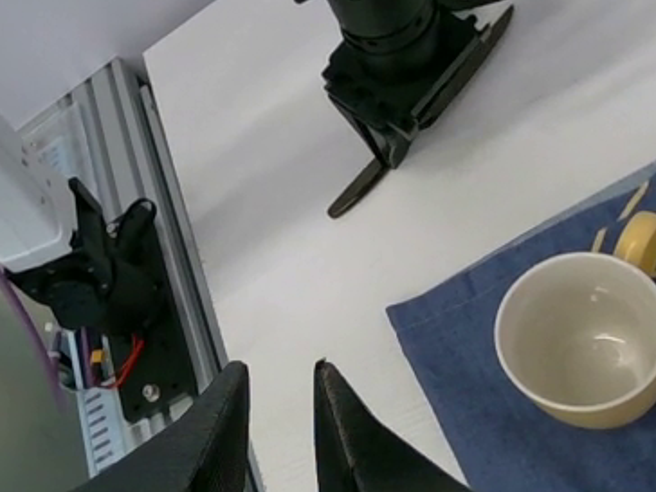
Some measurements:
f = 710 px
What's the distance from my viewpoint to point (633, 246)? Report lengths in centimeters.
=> About 35.9 cm
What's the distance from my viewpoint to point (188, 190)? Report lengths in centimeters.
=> About 64.8 cm
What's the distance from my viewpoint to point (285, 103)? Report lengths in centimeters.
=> About 63.7 cm
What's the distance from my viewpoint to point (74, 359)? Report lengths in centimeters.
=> About 61.4 cm
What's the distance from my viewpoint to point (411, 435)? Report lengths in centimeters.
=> About 46.2 cm
